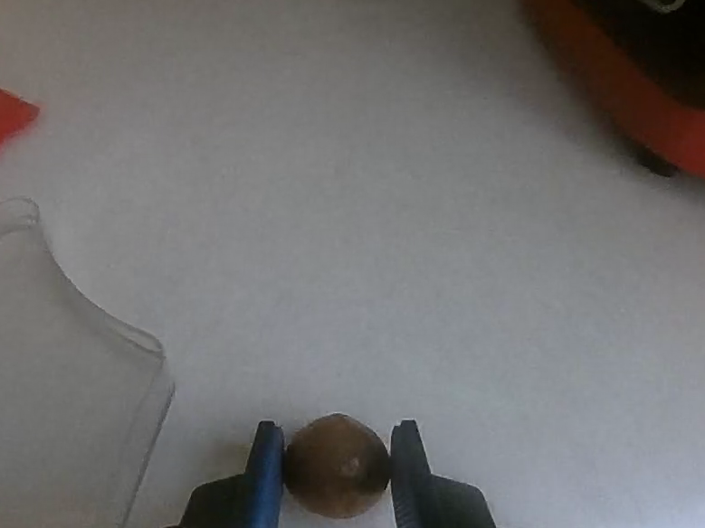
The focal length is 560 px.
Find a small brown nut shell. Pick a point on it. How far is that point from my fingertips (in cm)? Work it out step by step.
Where the fingertips would meet: at (338, 455), depth ~ 12.9 cm
Small brown nut shell: at (338, 465), depth ~ 11.4 cm
Ahead = object depth - fingertip depth = 11.4 - 12.9 = -1.5 cm
Right of the fingertips ~ 0.0 cm
Down from the fingertips ~ -0.2 cm
Straight-line distance = sqrt(ahead**2 + right**2 + down**2) = sqrt((-1.5)**2 + 0.0**2 + (-0.2)**2) = 1.5 cm
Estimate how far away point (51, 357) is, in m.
0.146
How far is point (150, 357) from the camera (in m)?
0.147
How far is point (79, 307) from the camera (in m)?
0.155
